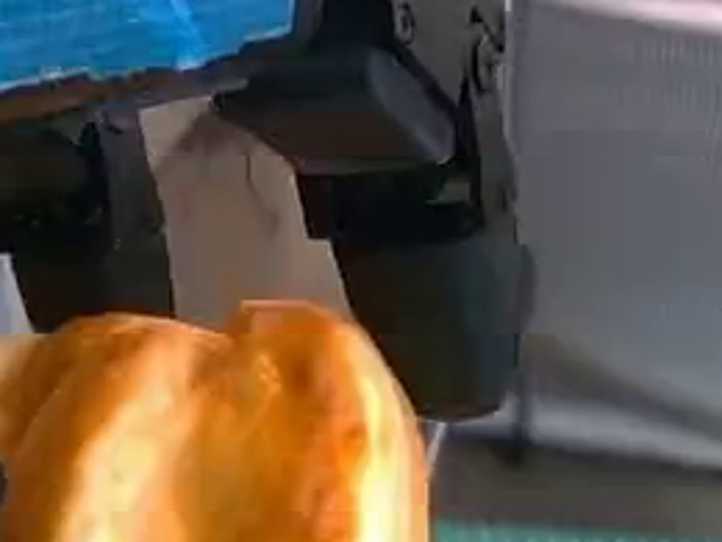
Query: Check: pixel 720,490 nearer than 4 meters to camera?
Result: yes
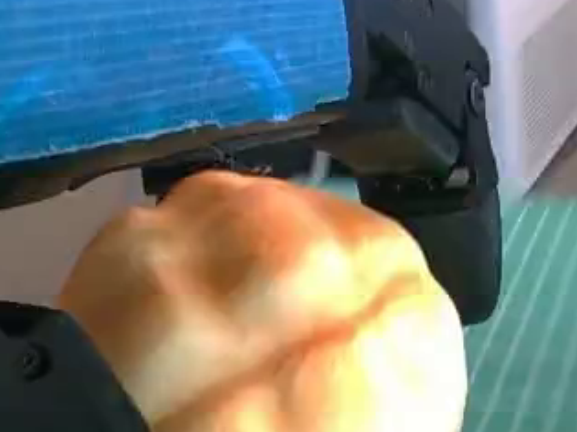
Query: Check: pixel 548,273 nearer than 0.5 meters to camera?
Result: yes
